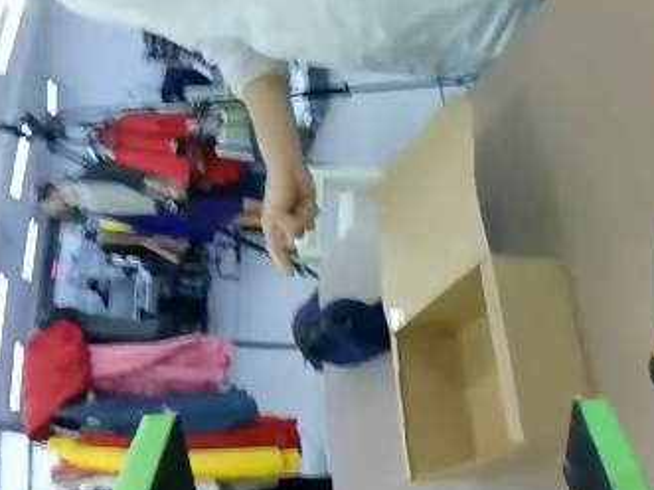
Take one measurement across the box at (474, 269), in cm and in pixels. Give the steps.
Physical size: about 39.3 cm
Edge pixels: (451, 100), (502, 466)
Size in the image = sqrt((502 - 451)^2 + (466 - 100)^2) = 370 px
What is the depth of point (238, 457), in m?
2.052
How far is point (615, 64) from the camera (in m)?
0.639
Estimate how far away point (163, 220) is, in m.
4.386
